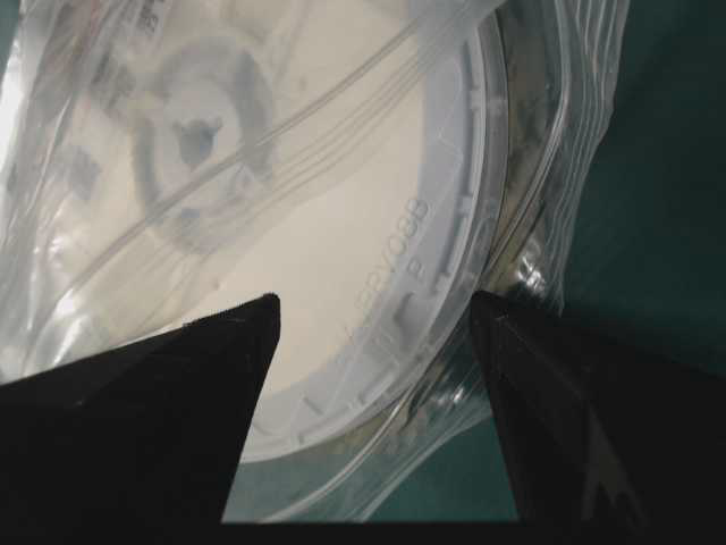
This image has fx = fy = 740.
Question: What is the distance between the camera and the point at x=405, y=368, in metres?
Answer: Close to 0.182 m.

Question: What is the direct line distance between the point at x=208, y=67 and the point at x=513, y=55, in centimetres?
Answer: Roughly 9.2 cm in a straight line.

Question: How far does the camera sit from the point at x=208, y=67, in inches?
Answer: Around 8.3 in.

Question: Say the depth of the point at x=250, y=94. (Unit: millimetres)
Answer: Maybe 202 mm.

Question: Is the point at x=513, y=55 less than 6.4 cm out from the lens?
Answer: Nope.

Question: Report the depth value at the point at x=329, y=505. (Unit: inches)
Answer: Roughly 7.9 in from the viewpoint.

